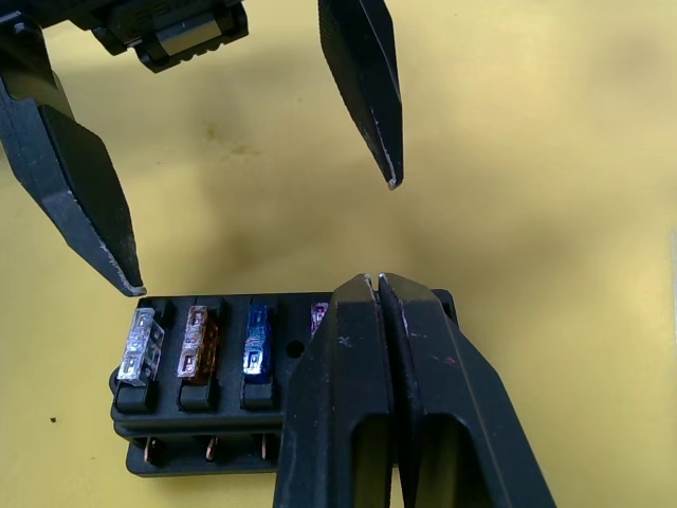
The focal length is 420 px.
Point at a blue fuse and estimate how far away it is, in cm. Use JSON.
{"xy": [257, 343], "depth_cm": 11.2}
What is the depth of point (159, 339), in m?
0.12
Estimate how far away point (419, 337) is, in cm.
6.9
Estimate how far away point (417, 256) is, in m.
0.15
